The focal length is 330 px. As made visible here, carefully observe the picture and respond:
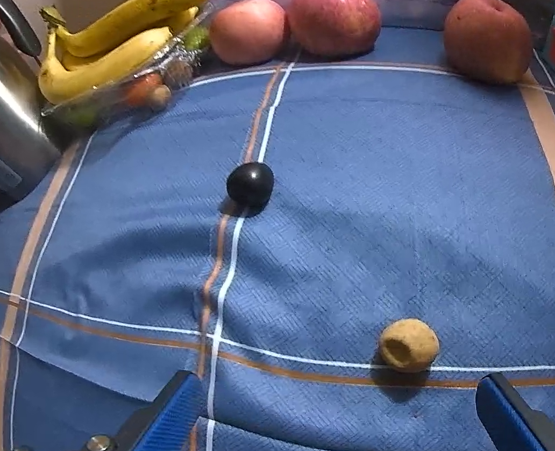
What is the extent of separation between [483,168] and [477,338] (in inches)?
4.11

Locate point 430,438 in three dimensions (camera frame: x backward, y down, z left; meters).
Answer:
(-0.115, 0.096, -0.067)

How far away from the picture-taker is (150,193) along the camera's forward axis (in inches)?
9.19

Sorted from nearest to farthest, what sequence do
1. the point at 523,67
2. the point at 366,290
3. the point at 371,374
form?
the point at 371,374, the point at 366,290, the point at 523,67

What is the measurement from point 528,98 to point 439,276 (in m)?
0.180

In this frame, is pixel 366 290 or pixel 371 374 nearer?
pixel 371 374

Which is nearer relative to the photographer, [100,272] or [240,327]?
[240,327]

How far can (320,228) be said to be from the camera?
0.183m

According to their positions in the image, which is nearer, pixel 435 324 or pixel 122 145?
pixel 435 324

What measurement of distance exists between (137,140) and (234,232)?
0.155m

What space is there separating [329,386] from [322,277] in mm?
55

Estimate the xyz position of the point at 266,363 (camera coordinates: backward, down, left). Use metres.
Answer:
(-0.154, 0.068, 0.007)

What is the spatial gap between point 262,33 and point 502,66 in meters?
0.196

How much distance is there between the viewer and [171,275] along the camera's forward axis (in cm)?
19.3

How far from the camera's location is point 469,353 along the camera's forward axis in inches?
5.06

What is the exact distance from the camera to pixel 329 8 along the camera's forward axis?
0.224 meters

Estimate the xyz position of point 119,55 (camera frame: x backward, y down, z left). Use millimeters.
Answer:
(-246, -155, 147)

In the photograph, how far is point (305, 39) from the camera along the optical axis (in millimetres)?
253

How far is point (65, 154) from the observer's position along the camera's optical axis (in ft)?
1.025

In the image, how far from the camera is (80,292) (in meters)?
0.211

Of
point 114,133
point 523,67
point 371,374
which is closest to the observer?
point 371,374

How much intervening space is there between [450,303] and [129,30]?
13.61 inches

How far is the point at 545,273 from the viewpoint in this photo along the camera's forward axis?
13.1cm
